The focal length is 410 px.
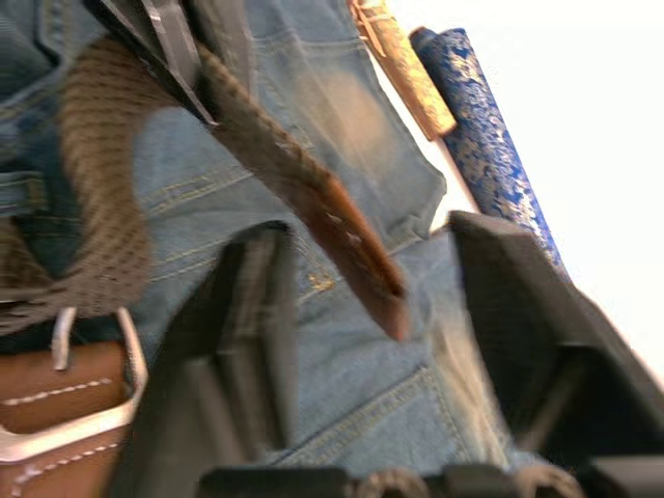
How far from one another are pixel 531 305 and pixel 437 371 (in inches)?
10.04

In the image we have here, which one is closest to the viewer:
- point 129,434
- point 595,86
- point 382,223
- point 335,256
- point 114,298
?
point 129,434

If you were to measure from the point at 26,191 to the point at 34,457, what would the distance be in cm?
8.5

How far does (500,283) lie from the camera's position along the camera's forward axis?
0.075 meters

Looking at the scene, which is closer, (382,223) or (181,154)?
(181,154)

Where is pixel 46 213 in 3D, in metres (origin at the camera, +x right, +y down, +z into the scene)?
(-0.099, -0.011, 0.140)

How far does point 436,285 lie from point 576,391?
0.292m

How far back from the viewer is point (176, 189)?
0.190 metres

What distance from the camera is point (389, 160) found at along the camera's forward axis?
1.316 ft

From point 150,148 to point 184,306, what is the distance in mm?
143

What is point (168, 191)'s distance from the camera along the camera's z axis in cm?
18.6

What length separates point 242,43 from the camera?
12.3cm

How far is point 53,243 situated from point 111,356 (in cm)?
4.8

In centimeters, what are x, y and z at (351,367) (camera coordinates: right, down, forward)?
(1.0, 7.0, 23.2)

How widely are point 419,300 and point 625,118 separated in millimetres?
410

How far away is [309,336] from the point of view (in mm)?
216

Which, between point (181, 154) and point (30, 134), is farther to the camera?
point (181, 154)

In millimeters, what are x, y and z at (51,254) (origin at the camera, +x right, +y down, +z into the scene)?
(-95, 4, 137)

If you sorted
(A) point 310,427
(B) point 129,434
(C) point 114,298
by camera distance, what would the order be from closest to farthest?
1. (B) point 129,434
2. (C) point 114,298
3. (A) point 310,427

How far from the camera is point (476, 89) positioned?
0.537 m

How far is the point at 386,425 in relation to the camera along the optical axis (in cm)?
23.7

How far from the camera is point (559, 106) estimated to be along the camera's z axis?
0.541 meters
